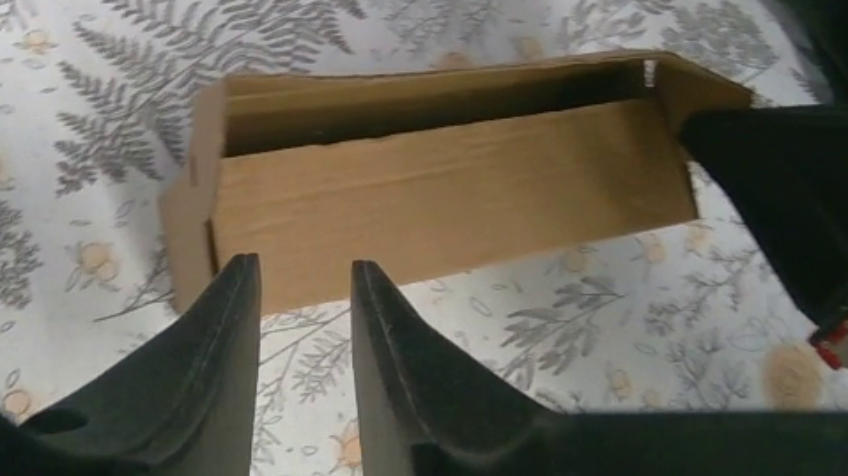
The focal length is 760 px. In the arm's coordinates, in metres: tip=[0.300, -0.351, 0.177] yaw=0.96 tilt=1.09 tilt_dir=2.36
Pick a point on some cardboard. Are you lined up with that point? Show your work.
Cardboard: pixel (439, 174)
Going straight down, the gripper lands at: (183, 301)
Gap right in the picture: about 0.068 m
Gap up in the picture: about 0.039 m
Picture right, in the arm's axes = (cos(yaw), sin(yaw)) = (cos(0.96), sin(0.96)) = (0.574, 0.819)
Picture up, in the arm's axes = (-sin(yaw), cos(yaw)) = (-0.819, 0.574)
Move = gap right * picture right + gap up * picture up = 0.068 * (0.574, 0.819) + 0.039 * (-0.819, 0.574) = (0.007, 0.078) m
Target = tip + move = (0.300, -0.351) + (0.007, 0.078) = (0.307, -0.273) m
Length of the move = sqrt(0.007^2 + 0.078^2) = 0.078 m
Lined up (within 0.02 m)? 0.078 >= 0.02, so no
